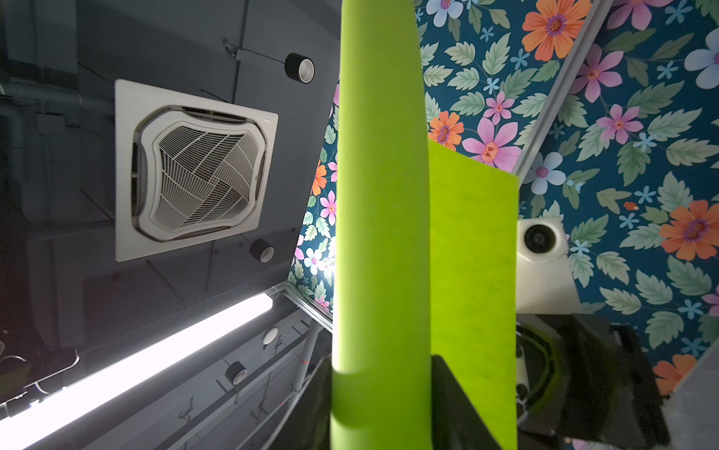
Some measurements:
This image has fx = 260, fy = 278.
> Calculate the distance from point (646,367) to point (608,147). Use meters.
They're about 0.519 metres apart.
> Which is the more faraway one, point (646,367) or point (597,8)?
Point (597,8) is the more distant one.
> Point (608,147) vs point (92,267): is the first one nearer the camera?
yes
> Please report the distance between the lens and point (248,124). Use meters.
1.919 metres, roughly.
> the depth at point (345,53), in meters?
Close to 0.085 metres.
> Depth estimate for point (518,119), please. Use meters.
0.566 metres or so.
